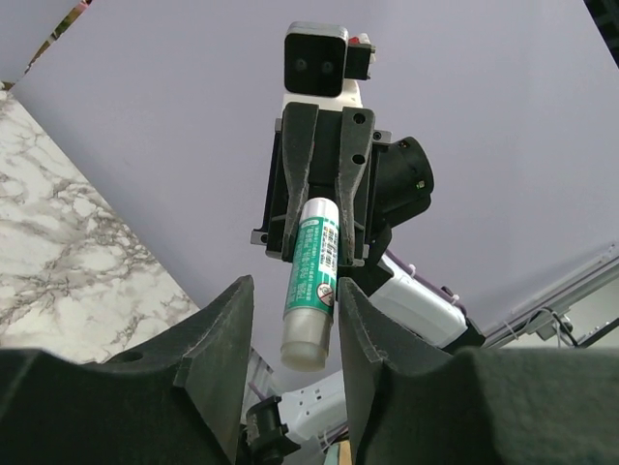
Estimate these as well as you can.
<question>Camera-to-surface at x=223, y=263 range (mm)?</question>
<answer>846 mm</answer>
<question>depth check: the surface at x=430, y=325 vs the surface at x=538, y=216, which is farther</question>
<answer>the surface at x=538, y=216</answer>
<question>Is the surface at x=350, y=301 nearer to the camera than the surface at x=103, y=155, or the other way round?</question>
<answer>the surface at x=350, y=301</answer>
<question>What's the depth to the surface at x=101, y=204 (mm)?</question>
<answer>772 mm</answer>
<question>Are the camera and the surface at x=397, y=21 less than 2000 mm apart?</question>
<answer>yes</answer>
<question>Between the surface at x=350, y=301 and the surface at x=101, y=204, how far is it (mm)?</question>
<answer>800 mm</answer>
